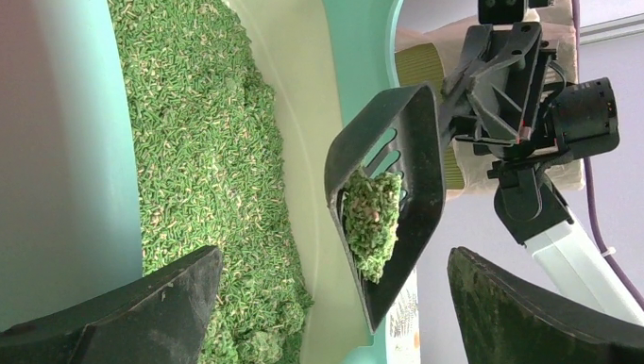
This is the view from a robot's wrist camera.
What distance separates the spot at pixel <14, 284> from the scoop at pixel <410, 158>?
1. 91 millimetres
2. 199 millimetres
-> 2. 199 millimetres
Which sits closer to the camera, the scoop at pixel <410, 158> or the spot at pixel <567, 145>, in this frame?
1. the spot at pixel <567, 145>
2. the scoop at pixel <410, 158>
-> 2. the scoop at pixel <410, 158>
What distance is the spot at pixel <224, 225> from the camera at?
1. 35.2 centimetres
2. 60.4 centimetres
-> 1. 35.2 centimetres
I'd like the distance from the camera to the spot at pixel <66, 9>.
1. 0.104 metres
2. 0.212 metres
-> 1. 0.104 metres
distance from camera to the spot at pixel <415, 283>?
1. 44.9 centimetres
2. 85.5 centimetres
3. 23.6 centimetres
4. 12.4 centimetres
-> 2. 85.5 centimetres
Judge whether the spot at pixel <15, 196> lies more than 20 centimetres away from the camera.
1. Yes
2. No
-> 2. No
